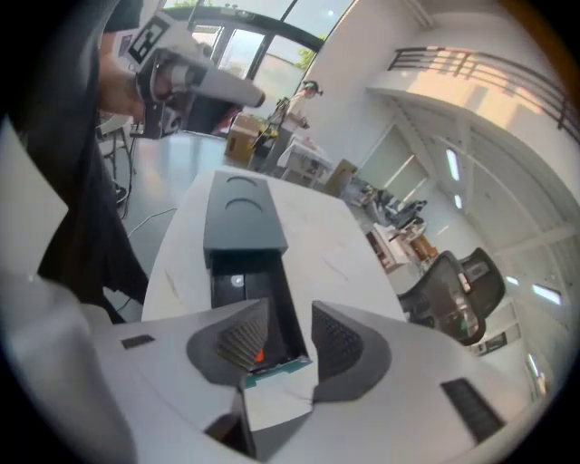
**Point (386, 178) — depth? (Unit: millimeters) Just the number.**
3804

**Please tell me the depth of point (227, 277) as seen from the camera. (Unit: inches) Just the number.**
9.8

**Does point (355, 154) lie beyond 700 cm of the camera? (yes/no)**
No.

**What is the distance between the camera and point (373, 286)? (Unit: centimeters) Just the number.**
42.5

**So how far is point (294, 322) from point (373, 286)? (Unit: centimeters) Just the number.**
36.0

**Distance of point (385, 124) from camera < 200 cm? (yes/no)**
No.

